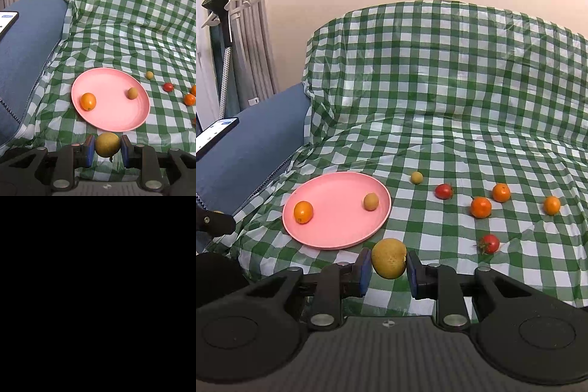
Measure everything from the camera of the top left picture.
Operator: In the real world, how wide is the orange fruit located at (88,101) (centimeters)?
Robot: 4.0 centimetres
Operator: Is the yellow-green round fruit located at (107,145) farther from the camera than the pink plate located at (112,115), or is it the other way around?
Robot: the pink plate
